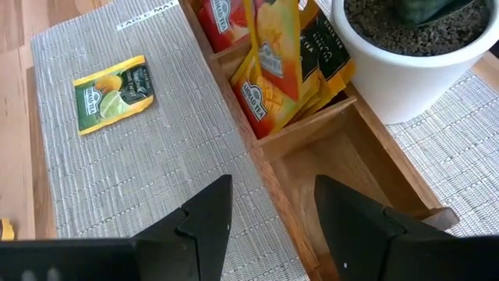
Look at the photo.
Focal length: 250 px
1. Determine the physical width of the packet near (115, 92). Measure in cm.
The packet near (115, 92) is roughly 7.5 centimetres across.
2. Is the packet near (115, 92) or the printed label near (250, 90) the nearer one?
For the packet near (115, 92) versus the printed label near (250, 90), closer to the camera is the printed label.
